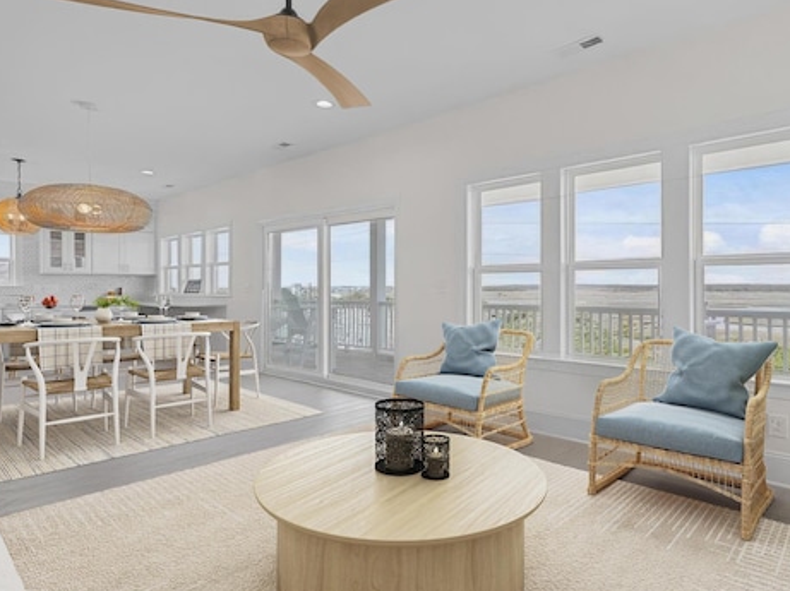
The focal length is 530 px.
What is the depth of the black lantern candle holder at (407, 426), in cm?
216.0
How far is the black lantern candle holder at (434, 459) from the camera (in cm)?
209.0
